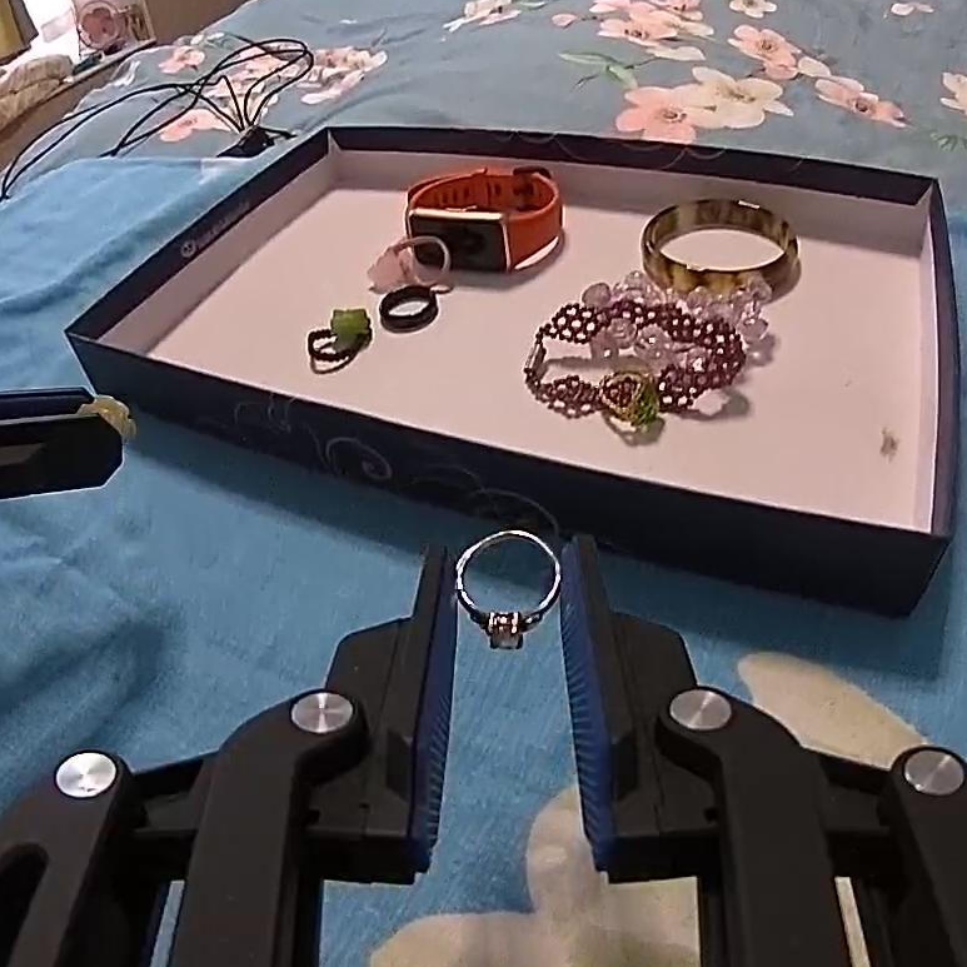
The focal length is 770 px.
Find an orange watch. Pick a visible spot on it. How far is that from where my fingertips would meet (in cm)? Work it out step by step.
Where the fingertips would meet: pixel (509, 591), depth: about 12.9 cm
Orange watch: pixel (496, 215), depth: about 29.0 cm
Forward = object depth - fingertip depth = 29.0 - 12.9 = 16.1 cm
Right of the fingertips: about -0.4 cm
Down from the fingertips: about -9.9 cm
Total distance = sqrt(forward^2 + right^2 + down^2) = sqrt(16.1^2 + (-0.4)^2 + (-9.9)^2) = 18.9 cm
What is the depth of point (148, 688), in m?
0.18
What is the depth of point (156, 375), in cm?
24.4
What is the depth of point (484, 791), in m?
0.15
